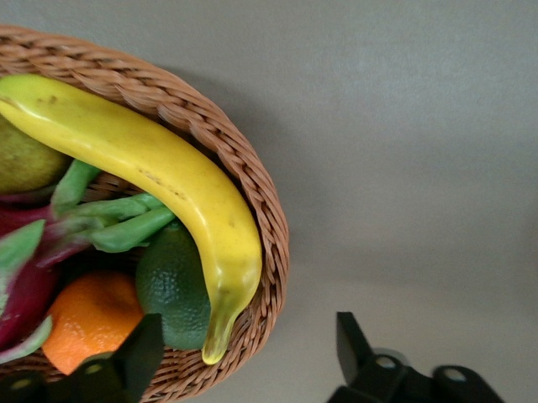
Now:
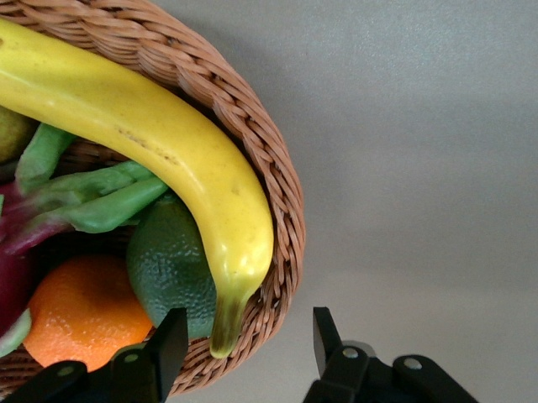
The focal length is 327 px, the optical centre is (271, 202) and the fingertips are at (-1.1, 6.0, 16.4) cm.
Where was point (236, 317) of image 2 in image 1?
[226, 330]
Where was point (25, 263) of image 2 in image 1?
[51, 275]
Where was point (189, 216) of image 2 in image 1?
[192, 242]
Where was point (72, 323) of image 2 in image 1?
[86, 329]
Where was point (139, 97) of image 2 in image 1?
[158, 144]
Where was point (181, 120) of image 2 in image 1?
[191, 164]
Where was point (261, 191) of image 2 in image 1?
[253, 225]
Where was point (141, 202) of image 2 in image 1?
[152, 228]
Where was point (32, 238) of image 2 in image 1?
[60, 254]
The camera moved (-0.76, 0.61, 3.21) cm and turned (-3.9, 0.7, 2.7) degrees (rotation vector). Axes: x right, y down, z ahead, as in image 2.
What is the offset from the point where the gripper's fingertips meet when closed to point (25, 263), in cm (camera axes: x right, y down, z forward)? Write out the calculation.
In image 1: (51, 275)
Lens distortion: small
Without the rotation = (51, 275) rotated by (3.9, -0.7, -2.7) degrees = (51, 263)
Disparity in x = 51 − 25 = 26 px
Pixels from centre = 51 − 271 = -220 px
Depth = (focal length × move right − pixels from centre × move ahead) / disparity = (327 × (-0.76) − (-220) × 3.21) / 26 = (-248.52 − (-706.2)) / 26 = 457.68 / 26 = 17.6 cm
Right of the camera ≈ -13.4 cm
Down from the camera ≈ 3.3 cm
From the fingertips = (right, down, depth) − fingertips = (-13.4, 3.3, 17.6) − (-1.1, 6.0, 16.4) = (-12.3, -2.7, 1.2) cm
If I closed now, would that point be between the fingertips? no
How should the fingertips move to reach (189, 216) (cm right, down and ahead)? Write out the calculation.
In image 1: (192, 242)
Lens distortion: small
Without the rotation = (192, 242) rotated by (3.9, -0.7, -2.7) degrees = (190, 223)
Disparity in y = 223 − 216 = 7 px, too small to triangulate
Depth ≈ 17.7 cm
Right of the camera = (x − centre x) × depth / focal length = (189 − 271) × 17.7 / 327 = -4.4 cm
Down from the camera = (y − centre y) × depth / focal length = (216 − 202) × 17.7 / 327 = 0.8 cm
From the fingertips = (right, down, depth) − fingertips = (-4.4, 0.8, 17.7) − (-1.1, 6.0, 16.4) = (-3.3, -5.2, 1.3) cm
If I closed now, would that point be between the fingertips? no
